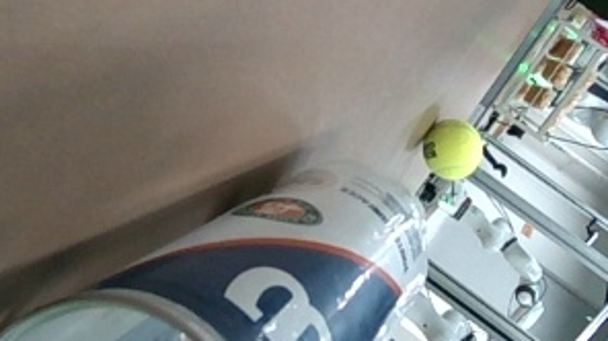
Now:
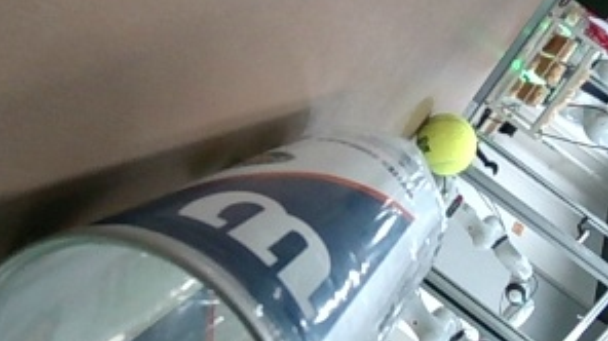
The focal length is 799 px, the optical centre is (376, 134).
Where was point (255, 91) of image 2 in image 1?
[269, 109]
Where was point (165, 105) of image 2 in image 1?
[187, 127]
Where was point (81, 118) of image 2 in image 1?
[114, 142]
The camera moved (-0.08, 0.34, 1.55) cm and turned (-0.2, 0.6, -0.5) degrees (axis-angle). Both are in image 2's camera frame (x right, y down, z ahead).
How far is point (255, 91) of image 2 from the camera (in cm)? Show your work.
Same point in image 1: (269, 109)
Lens distortion: small
Corrected for the turn = (269, 109) rotated by (0.2, -0.6, 0.5) degrees = (261, 105)
Parallax in y = 105 - 91 = 14 px
Pixels from centre = 105 - 134 = -29 px
Depth = (focal length · move down - pixels from centre · move ahead) / parallax = (799 · 0.34 - (-29) · 1.55) / 14 = (271.66 - (-44.95)) / 14 = 316.61 / 14 = 22.6 cm
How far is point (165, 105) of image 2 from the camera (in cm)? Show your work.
Same point in image 1: (187, 127)
Lens distortion: small
Corrected for the turn = (187, 127) rotated by (0.2, -0.6, 0.5) degrees = (178, 122)
Parallax in y = 122 - 105 = 17 px
Pixels from centre = 122 - 134 = -12 px
Depth = (focal length · move down - pixels from centre · move ahead) / parallax = (799 · 0.34 - (-12) · 1.55) / 17 = (271.66 - (-18.6)) / 17 = 290.26 / 17 = 17.1 cm
